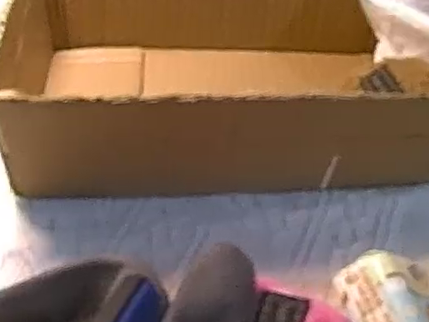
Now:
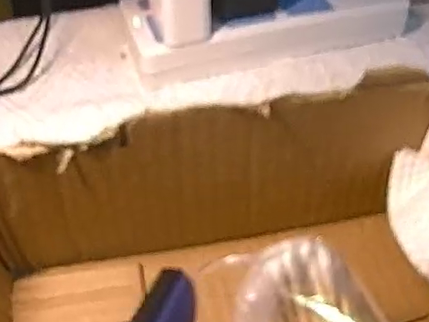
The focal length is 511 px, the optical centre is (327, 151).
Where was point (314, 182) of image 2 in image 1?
[267, 13]
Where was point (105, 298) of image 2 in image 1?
[116, 65]
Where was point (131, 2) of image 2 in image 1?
out of view
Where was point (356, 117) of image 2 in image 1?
out of view
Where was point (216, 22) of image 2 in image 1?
out of view
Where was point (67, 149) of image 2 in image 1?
out of view
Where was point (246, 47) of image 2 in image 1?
out of view
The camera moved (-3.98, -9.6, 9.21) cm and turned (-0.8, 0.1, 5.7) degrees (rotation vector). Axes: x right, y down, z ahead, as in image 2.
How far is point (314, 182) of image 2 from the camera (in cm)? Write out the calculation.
In image 1: (267, 13)
Lens distortion: small
With the camera's turn undone = (267, 13) rotated by (0.8, -0.1, -5.7) degrees = (252, 12)
Parallax in y = 12 - 182 = -170 px
Pixels from centre = 12 - 151 = -139 px
Depth = (focal length × move down - pixels from centre × move ahead) / parallax = (511 × (-9.6) - (-139) × 9.21) / (-170) = (-4905.6 - (-1280.19)) / (-170) = -3625.41 / (-170) = 21.3 cm
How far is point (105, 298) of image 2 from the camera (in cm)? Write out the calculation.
In image 1: (116, 65)
Lens distortion: too large to triangulate
Depth by eye ≈ 17.9 cm
